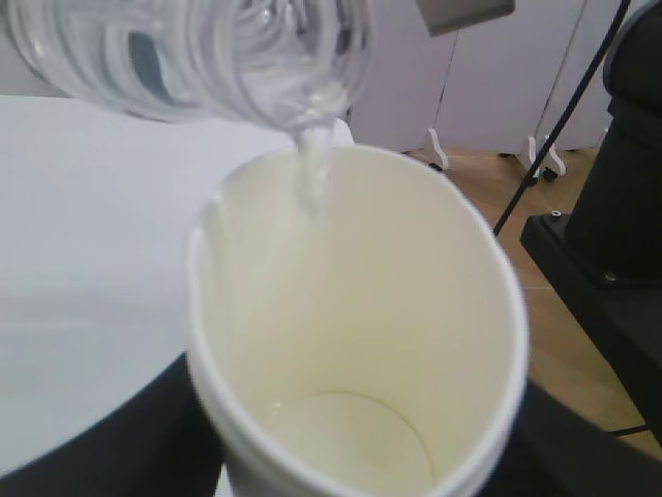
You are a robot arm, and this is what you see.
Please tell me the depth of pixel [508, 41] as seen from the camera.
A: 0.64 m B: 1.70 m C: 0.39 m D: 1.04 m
B: 1.70 m
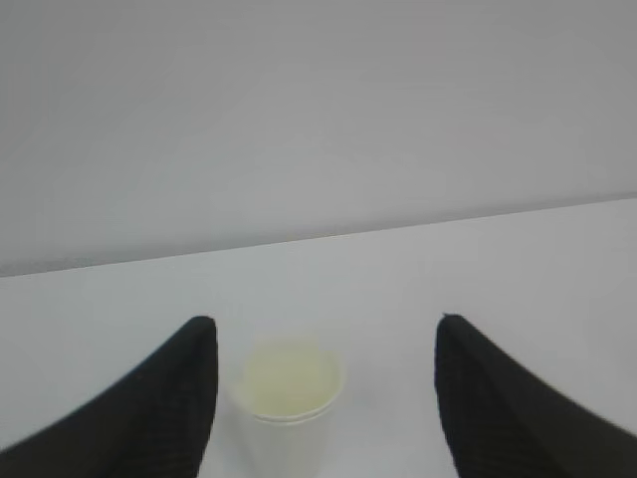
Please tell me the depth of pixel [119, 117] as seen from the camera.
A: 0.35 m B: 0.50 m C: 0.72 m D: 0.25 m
B: 0.50 m
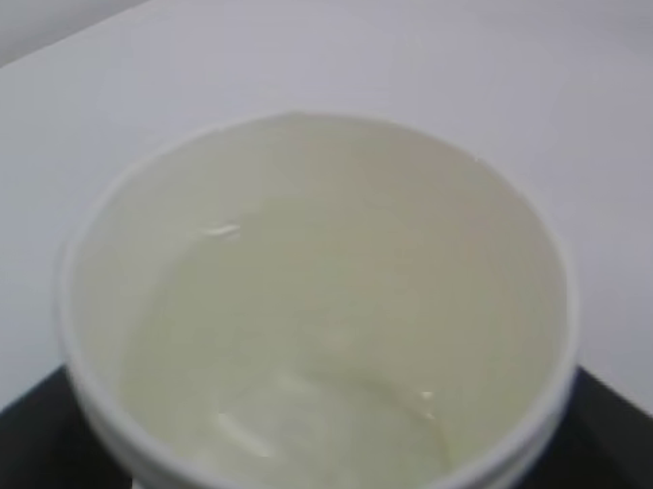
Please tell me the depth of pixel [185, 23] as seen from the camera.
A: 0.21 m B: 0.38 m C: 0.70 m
B: 0.38 m
